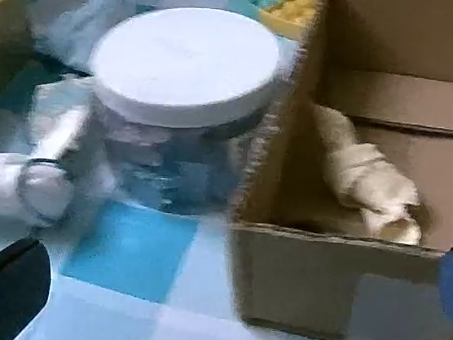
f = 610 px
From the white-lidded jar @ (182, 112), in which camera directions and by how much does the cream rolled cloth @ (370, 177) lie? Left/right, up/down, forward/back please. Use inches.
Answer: right: 3.6, down: 1.3, forward: 1.2
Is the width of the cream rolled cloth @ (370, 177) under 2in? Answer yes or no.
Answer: yes
